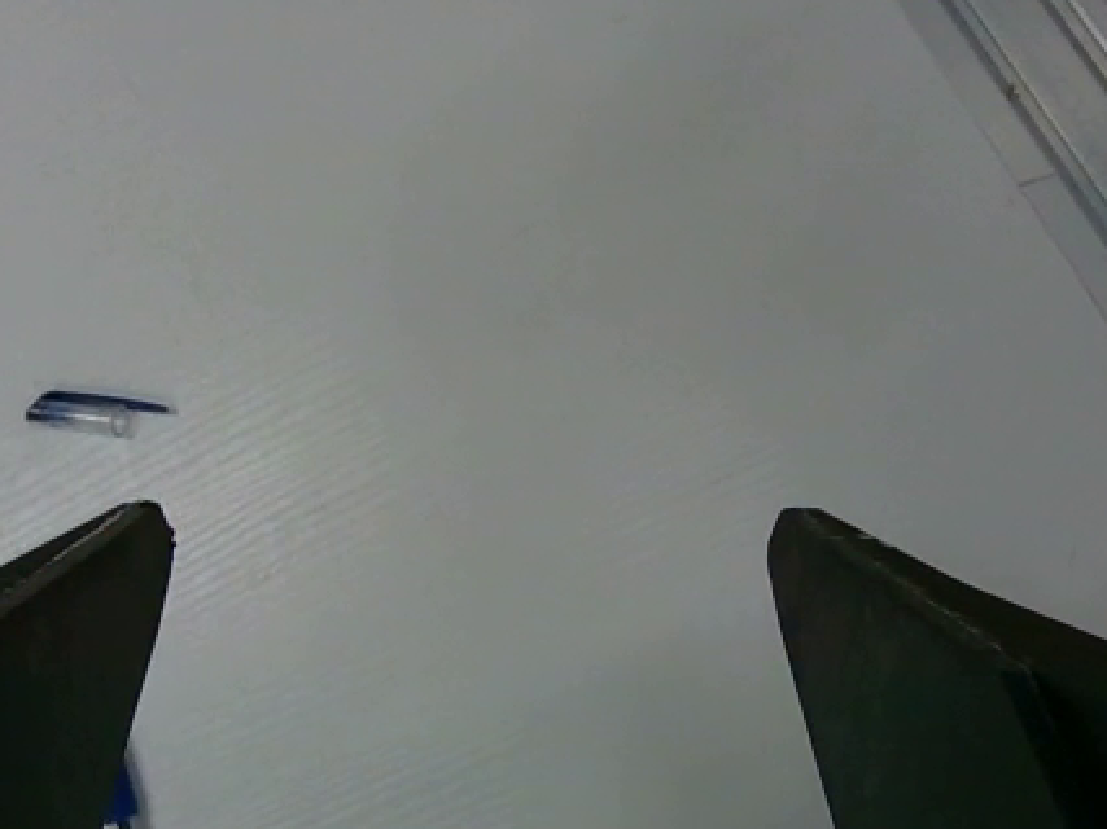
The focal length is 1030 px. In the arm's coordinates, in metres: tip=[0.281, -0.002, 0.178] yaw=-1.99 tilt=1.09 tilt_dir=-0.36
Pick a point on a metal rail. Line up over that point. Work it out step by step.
Metal rail: at (1095, 159)
Going straight down, the gripper lands at: (544, 580)
Gap right in the picture ≈ 0.192 m
Gap up in the picture ≈ 0.140 m
Picture right, in the arm's axes = (cos(yaw), sin(yaw)) = (cos(-1.99), sin(-1.99)) = (-0.407, -0.913)
Picture up, in the arm's axes = (-sin(yaw), cos(yaw)) = (0.913, -0.407)
Move = gap right × picture right + gap up × picture up = 0.192 × (-0.407, -0.913) + 0.140 × (0.913, -0.407) = (0.050, -0.232) m
Target = tip + move = (0.281, -0.002) + (0.050, -0.232) = (0.331, -0.234) m
Length of the move = √(0.050² + (-0.232)²) = 0.237 m
Lined up already (within 0.02 m)? 0.237 ≥ 0.02, so no
